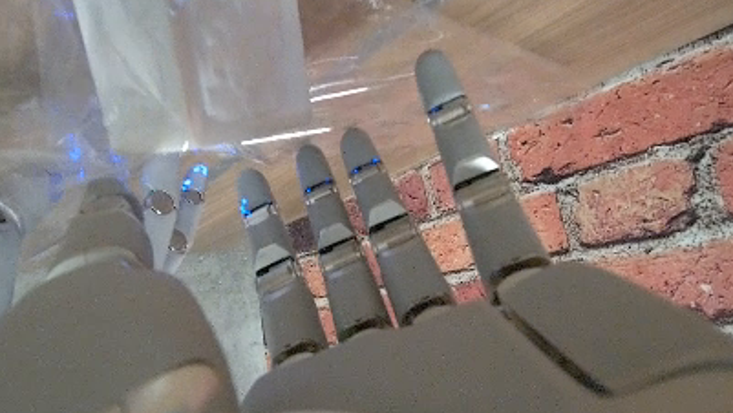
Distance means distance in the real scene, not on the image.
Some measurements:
Question: Distance of pixel (585, 201) relative to pixel (587, 211)?
Answer: approximately 0.008 m

Question: Distance of pixel (24, 19) relative to pixel (536, 94)?
Answer: approximately 0.373 m

Question: Distance of pixel (582, 4) relative to pixel (26, 28)?
Answer: approximately 0.291 m

Question: Compared with pixel (512, 130), is pixel (24, 19) closer to the camera?
Answer: yes

Question: How much further from the camera does pixel (585, 201) appear to be than pixel (26, 28)?
Answer: approximately 0.262 m

Question: What distance is pixel (587, 211) from the camera at?
Answer: approximately 0.418 m

